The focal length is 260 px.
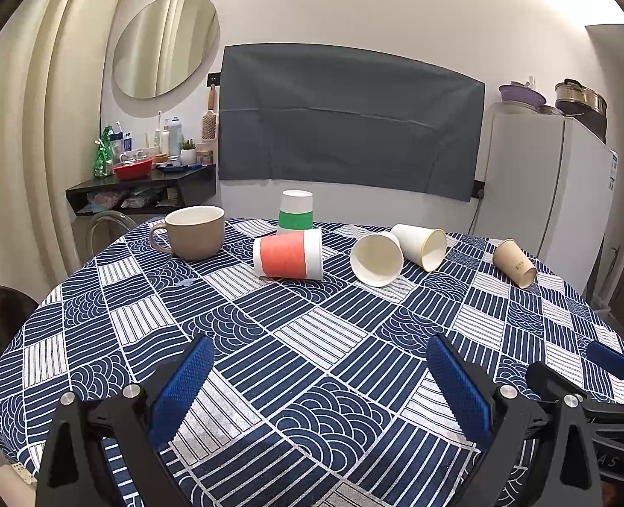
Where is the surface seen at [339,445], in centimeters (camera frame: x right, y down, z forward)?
(1.9, 14.0, 15.4)

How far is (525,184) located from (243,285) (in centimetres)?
107.6

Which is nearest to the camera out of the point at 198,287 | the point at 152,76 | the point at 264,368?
the point at 264,368

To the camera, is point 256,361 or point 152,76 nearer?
point 256,361

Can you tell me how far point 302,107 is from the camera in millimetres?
939

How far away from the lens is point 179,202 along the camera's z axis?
0.813 m

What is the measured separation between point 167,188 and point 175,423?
1.007 m

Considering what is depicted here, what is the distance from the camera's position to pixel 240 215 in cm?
113.7

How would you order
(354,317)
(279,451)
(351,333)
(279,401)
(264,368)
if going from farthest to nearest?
(354,317) → (351,333) → (264,368) → (279,401) → (279,451)

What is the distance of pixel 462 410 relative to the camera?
0.069m

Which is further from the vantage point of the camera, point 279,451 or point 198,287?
point 198,287

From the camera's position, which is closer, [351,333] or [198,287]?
[351,333]

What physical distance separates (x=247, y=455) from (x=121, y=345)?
17.5cm

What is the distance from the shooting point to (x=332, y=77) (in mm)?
885

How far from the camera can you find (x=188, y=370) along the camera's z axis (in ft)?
0.275

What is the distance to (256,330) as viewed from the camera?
266mm

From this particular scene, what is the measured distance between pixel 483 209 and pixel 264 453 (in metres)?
1.312

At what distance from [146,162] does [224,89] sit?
1.433 feet

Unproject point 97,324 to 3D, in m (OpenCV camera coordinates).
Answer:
(-0.257, 0.082, 0.228)

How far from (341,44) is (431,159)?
25.01 inches

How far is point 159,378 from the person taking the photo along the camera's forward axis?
71mm

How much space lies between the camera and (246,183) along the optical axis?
42.29 inches

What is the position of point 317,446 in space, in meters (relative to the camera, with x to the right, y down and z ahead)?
(0.003, 0.139, 0.153)
